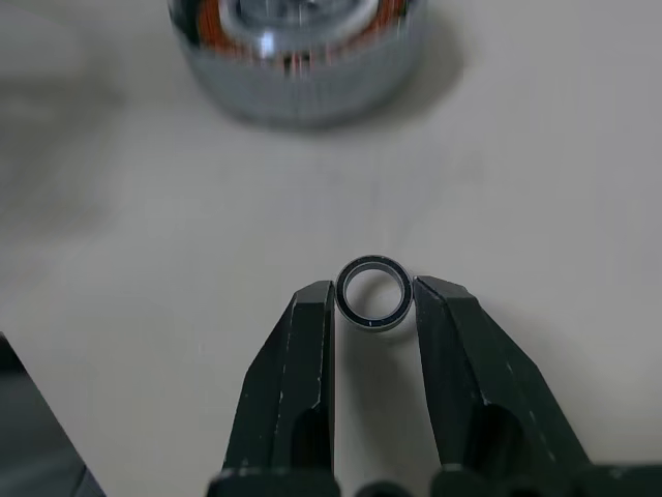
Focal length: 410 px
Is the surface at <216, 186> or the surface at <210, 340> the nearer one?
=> surface at <210, 340>
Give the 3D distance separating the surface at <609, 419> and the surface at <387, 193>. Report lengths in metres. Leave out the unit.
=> 0.089
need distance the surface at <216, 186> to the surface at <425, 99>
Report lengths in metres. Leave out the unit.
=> 0.086
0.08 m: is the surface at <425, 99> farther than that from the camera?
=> yes
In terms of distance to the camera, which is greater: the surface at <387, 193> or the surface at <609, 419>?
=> surface at <387, 193>
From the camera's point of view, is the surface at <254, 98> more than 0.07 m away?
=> yes
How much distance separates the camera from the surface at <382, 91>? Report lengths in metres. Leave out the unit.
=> 0.151
